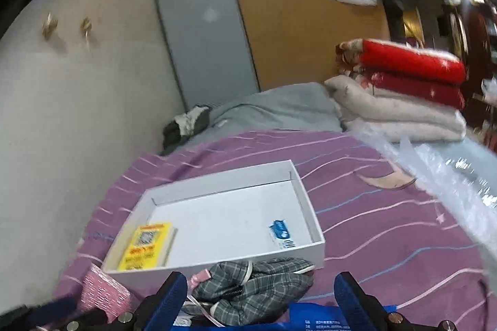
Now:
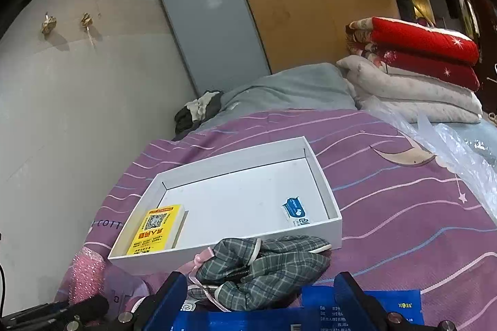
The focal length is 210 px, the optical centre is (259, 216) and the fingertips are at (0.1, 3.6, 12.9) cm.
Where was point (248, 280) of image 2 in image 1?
[241, 299]
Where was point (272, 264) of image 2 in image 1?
[263, 284]
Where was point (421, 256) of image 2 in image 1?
[397, 275]
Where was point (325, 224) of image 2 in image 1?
[310, 246]
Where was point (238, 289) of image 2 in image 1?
[232, 307]
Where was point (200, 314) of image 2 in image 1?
[197, 328]
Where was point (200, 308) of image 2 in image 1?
[196, 324]
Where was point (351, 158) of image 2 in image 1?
[335, 182]
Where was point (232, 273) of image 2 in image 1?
[226, 292]
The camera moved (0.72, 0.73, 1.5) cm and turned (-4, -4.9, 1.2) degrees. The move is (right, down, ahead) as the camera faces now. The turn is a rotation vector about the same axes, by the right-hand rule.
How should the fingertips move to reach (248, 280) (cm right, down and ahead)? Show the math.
In image 1: (241, 299)
Lens distortion: small
Without the rotation = (241, 299) rotated by (4, 4.9, -1.2) degrees = (261, 282)
Disparity in x = 261 − 248 = 13 px
Pixels from centre = 261 − 259 = 2 px
Depth = (focal length × move right − pixels from centre × move ahead) / disparity = (210 × 0.72 − 2 × 1.5) / 13 = (151.2 − 3) / 13 = 148.2 / 13 = 11.4 cm
Right of the camera = (x − centre x) × depth / focal length = (248 − 259) × 11.4 / 210 = -0.6 cm
Down from the camera = (y − centre y) × depth / focal length = (280 − 216) × 11.4 / 210 = 3.5 cm
From the fingertips = (right, down, depth) − fingertips = (-0.6, 3.5, 11.4) − (0.1, 3.6, 12.9) = (-0.7, -0.1, -1.5) cm
Would the fingertips close on that exact spot? yes
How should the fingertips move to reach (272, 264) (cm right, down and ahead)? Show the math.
In image 1: (263, 284)
Lens distortion: too large to triangulate
Depth ≈ 12.7 cm
Right of the camera = (x − centre x) × depth / focal length = (272 − 259) × 12.7 / 210 = 0.8 cm
Down from the camera = (y − centre y) × depth / focal length = (264 − 216) × 12.7 / 210 = 2.9 cm
From the fingertips = (right, down, depth) − fingertips = (0.8, 2.9, 12.7) − (0.1, 3.6, 12.9) = (0.7, -0.7, -0.2) cm
Would the fingertips close on that exact spot? yes
